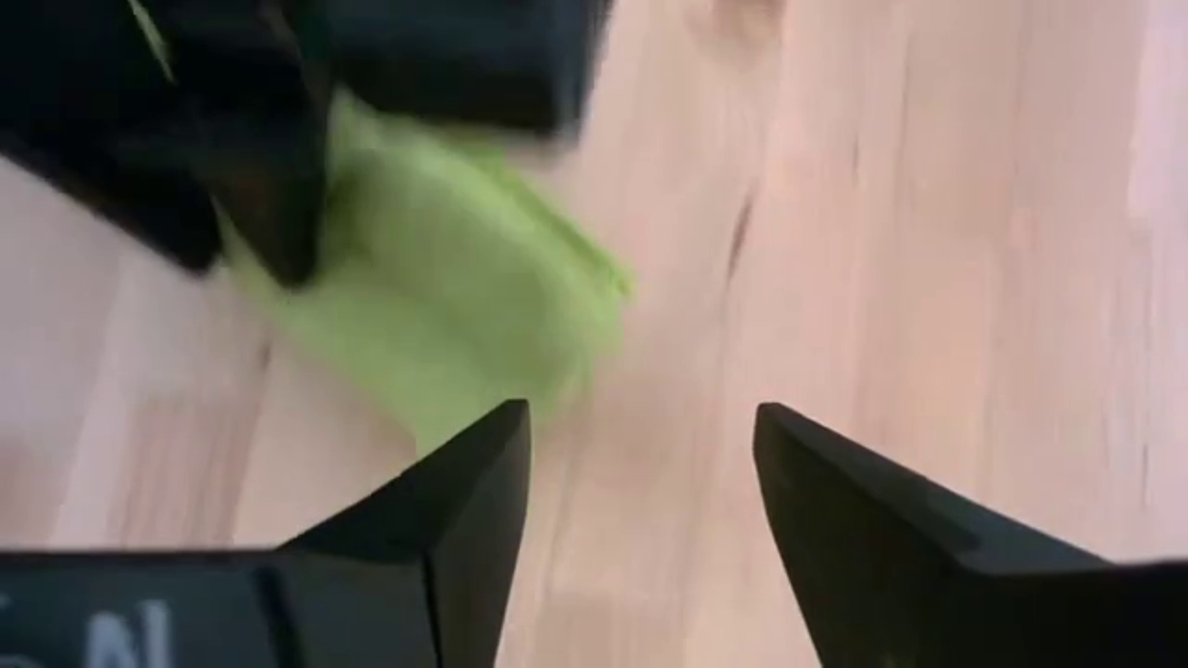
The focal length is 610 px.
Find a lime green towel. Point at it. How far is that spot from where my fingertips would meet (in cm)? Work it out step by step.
Where the fingertips would meet: at (652, 439), depth ≈ 10.9 cm
Lime green towel: at (459, 307), depth ≈ 18.3 cm
Ahead = object depth - fingertip depth = 18.3 - 10.9 = 7.4 cm
Right of the fingertips ≈ -5.1 cm
Down from the fingertips ≈ -2.7 cm
Straight-line distance = √(ahead² + right² + down²) = √(7.4² + (-5.1)² + (-2.7)²) = 9.4 cm
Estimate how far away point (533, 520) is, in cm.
18.6
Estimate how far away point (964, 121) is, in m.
0.212
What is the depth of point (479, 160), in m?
0.185
